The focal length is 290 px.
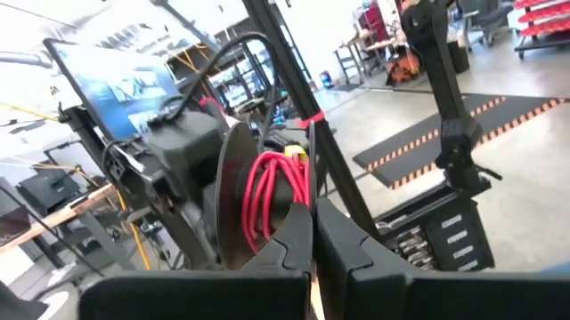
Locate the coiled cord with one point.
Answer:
(271, 185)

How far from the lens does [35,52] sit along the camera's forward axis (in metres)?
3.639

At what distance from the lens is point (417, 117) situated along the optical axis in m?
3.221

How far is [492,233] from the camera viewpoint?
1.407 m

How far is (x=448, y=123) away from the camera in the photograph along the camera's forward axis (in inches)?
24.01

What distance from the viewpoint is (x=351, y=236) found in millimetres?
73

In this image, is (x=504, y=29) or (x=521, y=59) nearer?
(x=521, y=59)

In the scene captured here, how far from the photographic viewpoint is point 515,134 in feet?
6.739

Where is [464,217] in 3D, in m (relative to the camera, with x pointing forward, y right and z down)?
(0.617, 0.382, 0.118)

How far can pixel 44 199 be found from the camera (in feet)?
10.673

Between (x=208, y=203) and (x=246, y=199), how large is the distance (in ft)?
0.472

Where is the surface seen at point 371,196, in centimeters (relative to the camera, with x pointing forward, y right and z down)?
(221.6, 64.9, 25.6)

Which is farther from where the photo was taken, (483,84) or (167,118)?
(483,84)

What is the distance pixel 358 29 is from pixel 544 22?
117.04 inches

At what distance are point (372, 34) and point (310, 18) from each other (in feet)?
3.941

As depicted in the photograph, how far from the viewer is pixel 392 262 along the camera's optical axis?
6.0cm

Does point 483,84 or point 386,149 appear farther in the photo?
point 483,84

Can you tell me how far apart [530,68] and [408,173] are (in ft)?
6.500
